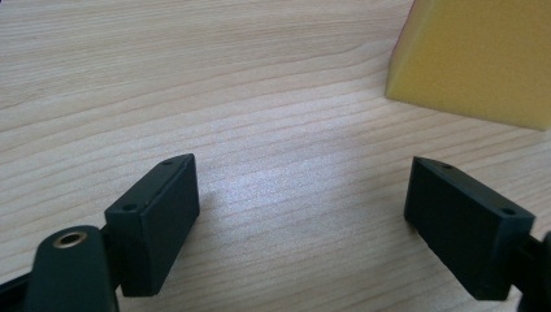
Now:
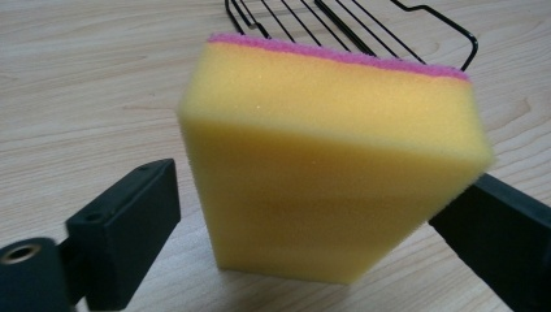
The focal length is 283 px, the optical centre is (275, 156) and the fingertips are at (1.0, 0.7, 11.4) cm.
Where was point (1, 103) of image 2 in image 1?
out of view
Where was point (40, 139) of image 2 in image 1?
out of view
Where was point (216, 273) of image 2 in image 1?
[384, 103]
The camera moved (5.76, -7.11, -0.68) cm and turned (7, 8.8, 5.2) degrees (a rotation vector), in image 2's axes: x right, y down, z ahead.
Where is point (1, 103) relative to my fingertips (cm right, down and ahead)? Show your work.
In image 1: out of view, so can't triangulate
Estimated depth ≈ 19.4 cm
Right of the camera = (x − centre x) × depth ÷ focal length = (1 − 275) × 19.4 ÷ 283 = -18.8 cm
Down from the camera = (y − centre y) × depth ÷ focal length = (103 − 156) × 19.4 ÷ 283 = -3.6 cm
From the fingertips = (right, down, depth) − fingertips = (-18.8, -3.6, 19.4) − (1.0, 0.7, 11.4) = (-19.8, -4.3, 8.0) cm
Between the fingers? no
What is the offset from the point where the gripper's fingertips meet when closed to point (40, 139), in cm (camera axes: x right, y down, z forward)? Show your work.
In image 1: out of view, so can't triangulate
Estimated depth ≈ 18.0 cm
Right of the camera ≈ -15.1 cm
Down from the camera ≈ -1.1 cm
From the fingertips = (right, down, depth) − fingertips = (-15.1, -1.1, 18.0) − (1.0, 0.7, 11.4) = (-16.1, -1.8, 6.6) cm
Between the fingers? no
